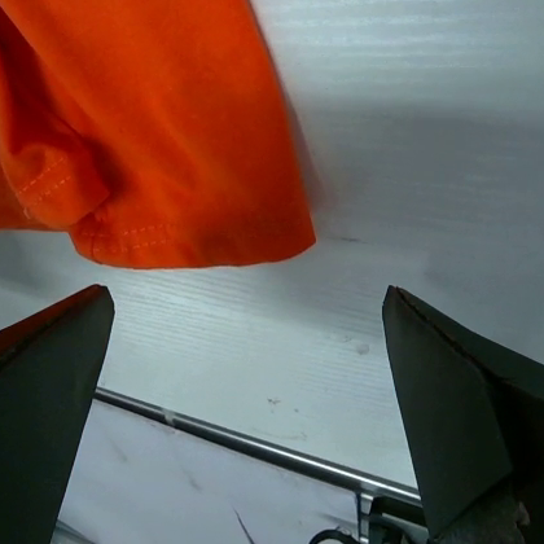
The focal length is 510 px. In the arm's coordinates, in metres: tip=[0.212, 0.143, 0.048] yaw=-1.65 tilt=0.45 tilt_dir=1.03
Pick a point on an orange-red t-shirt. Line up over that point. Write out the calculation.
Orange-red t-shirt: at (68, 77)
Where the gripper would land: (279, 246)
Error right in the image ≈ -0.075 m
Error up in the image ≈ 0.045 m
Image right, in the arm's axes = (cos(yaw), sin(yaw)) = (cos(-1.65), sin(-1.65)) = (-0.079, -0.997)
Image up, in the arm's axes = (-sin(yaw), cos(yaw)) = (0.997, -0.079)
Move = error right × image right + error up × image up = -0.075 × (-0.079, -0.997) + 0.045 × (0.997, -0.079) = (0.051, 0.071) m
New position = tip + move = (0.212, 0.143) + (0.051, 0.071) = (0.263, 0.214) m
Distance to move = √(0.051² + 0.071²) = 0.087 m
Lined up before the move (within 0.02 m)? 0.087 ≥ 0.02, so no
